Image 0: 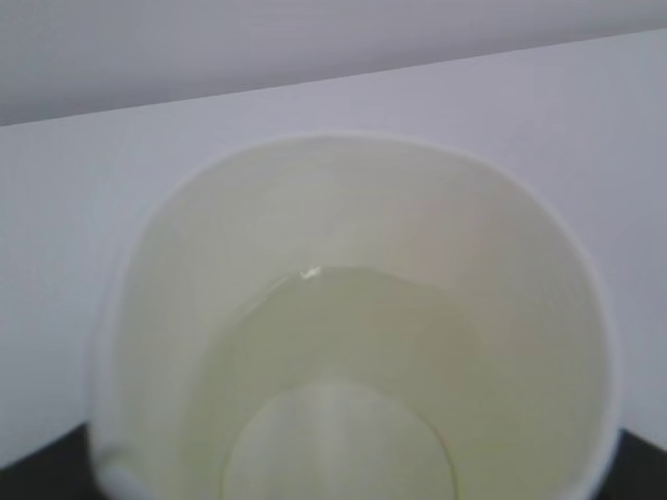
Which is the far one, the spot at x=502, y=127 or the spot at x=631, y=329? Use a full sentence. Looking at the spot at x=502, y=127 and the spot at x=631, y=329, the one further back is the spot at x=502, y=127.
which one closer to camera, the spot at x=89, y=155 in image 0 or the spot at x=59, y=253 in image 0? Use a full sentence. The nearer to the camera, of the spot at x=89, y=155 in image 0 and the spot at x=59, y=253 in image 0, is the spot at x=59, y=253 in image 0.
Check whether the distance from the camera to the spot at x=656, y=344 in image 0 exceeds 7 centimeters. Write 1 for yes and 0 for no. 1
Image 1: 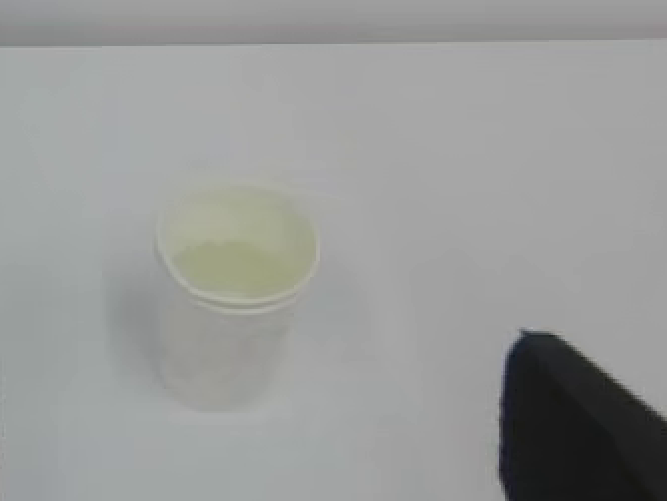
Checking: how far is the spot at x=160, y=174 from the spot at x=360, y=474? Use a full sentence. The vector from the spot at x=160, y=174 to the spot at x=360, y=474 has a length of 21.0 centimeters.
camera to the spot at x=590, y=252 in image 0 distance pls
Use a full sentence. The spot at x=590, y=252 in image 0 has a depth from the camera of 20.8 centimeters.
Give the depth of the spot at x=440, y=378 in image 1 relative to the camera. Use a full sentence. The distance between the lens and the spot at x=440, y=378 in image 1 is 49.5 centimeters.
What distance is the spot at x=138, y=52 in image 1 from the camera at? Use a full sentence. From where the picture was taken, the spot at x=138, y=52 in image 1 is about 63.8 centimeters away.
